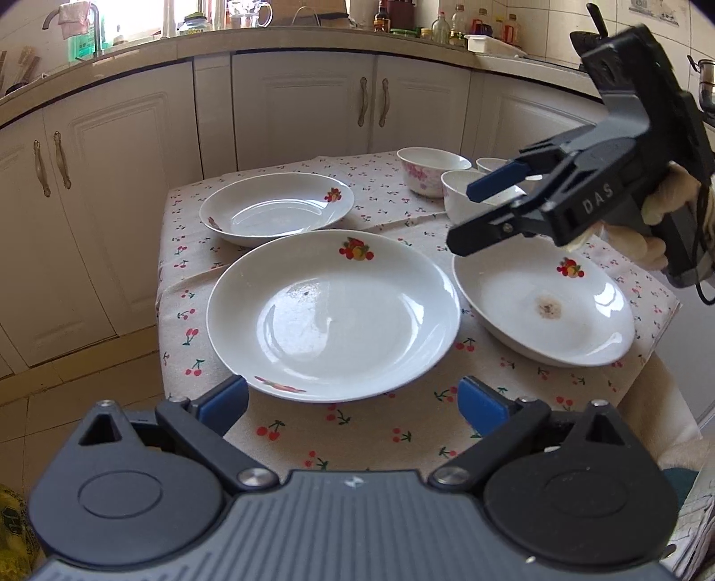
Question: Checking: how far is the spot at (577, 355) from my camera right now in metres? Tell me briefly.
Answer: Approximately 0.223 meters.

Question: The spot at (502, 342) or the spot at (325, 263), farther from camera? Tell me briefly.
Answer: The spot at (325, 263).

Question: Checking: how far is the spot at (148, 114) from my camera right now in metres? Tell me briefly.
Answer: Around 0.547 meters.

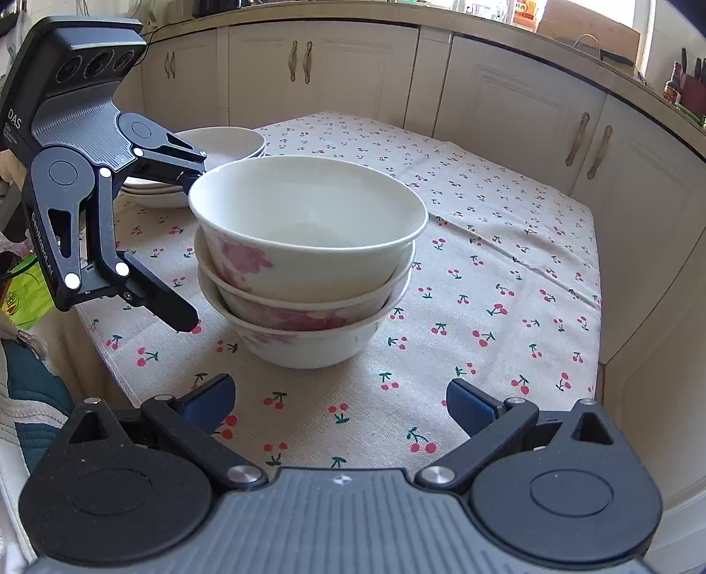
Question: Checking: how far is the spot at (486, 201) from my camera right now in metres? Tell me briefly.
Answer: Approximately 0.372 meters.

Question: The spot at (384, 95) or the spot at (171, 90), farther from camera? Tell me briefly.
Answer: The spot at (171, 90).

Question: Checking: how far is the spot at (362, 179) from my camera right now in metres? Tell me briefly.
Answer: Around 0.182 meters.

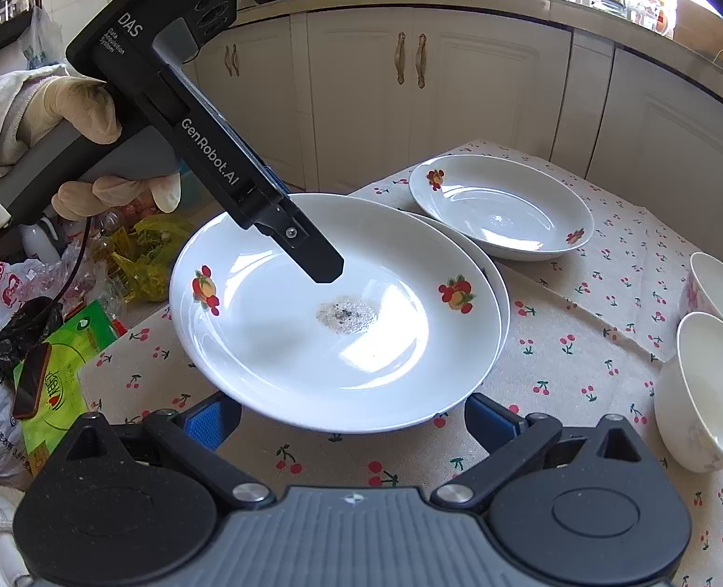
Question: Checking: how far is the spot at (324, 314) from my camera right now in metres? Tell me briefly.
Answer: Approximately 0.171 meters.

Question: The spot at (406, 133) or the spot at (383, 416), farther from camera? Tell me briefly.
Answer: The spot at (406, 133).

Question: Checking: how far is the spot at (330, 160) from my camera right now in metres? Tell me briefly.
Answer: Around 1.106 meters.

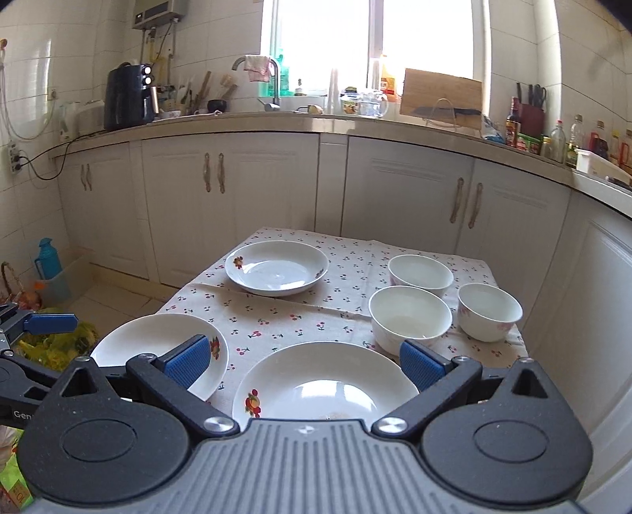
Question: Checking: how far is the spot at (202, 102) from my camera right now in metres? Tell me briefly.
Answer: Approximately 1.309 meters.

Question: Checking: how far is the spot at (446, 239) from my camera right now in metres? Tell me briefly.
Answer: Around 0.852 meters.

